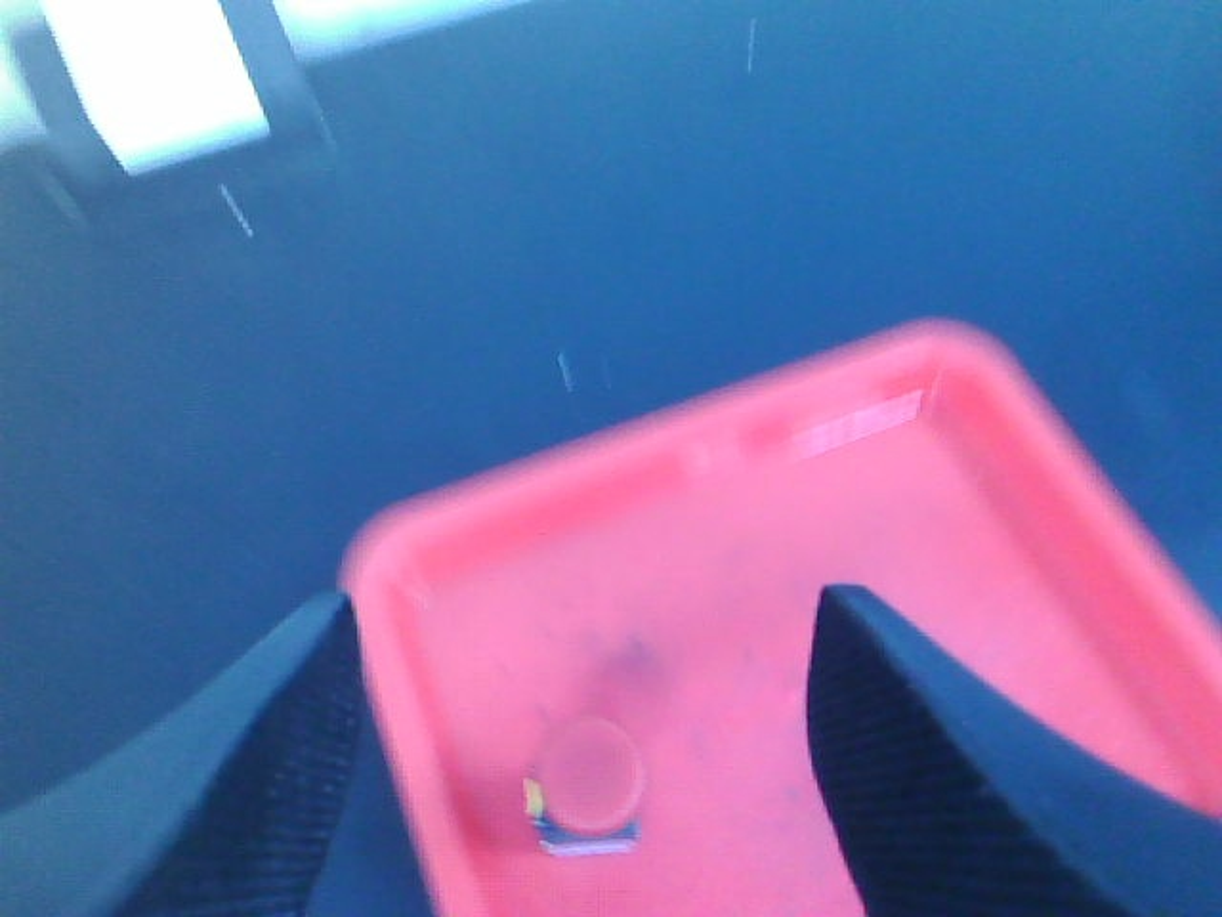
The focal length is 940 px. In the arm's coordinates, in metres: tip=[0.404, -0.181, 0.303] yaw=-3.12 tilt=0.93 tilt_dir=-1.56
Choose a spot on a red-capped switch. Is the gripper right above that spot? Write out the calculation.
Red-capped switch: at (589, 784)
Where the gripper would land: (563, 887)
Offset right in the image ~ 0.008 m
Offset up in the image ~ 0.025 m
Image right, in the arm's axes = (cos(yaw), sin(yaw)) = (cos(-3.12), sin(-3.12)) = (-1.000, -0.022)
Image up, in the arm's axes = (-sin(yaw), cos(yaw)) = (0.022, -1.000)
Move = offset right * image right + offset up * image up = 0.008 * (-1.000, -0.022) + 0.025 * (0.022, -1.000) = (-0.007, -0.025) m
Goal = tip + move = (0.404, -0.181) + (-0.007, -0.025) = (0.397, -0.206) m
Distance to move = sqrt((-0.007)**2 + (-0.025)**2) = 0.026 m
Lined up (within 0.02 m)? 0.026 >= 0.02, so no
